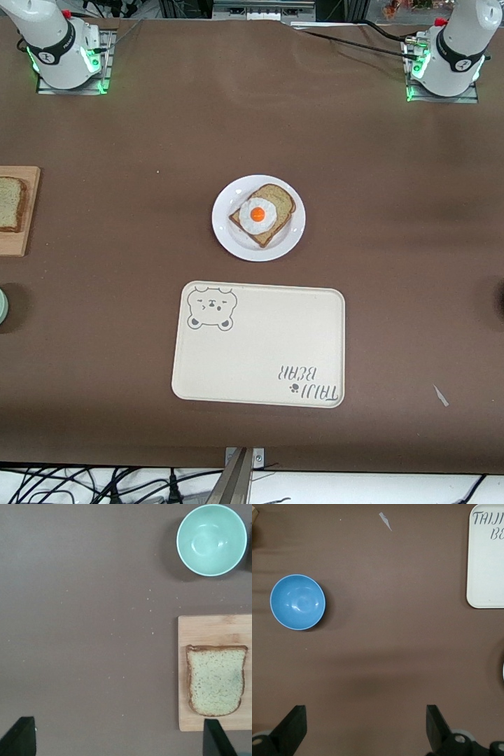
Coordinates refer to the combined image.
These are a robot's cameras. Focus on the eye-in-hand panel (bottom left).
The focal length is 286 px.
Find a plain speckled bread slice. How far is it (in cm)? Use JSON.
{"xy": [217, 679], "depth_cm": 55.3}
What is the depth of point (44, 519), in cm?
53.5
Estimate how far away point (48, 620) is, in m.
0.565
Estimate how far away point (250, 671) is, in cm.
56.1
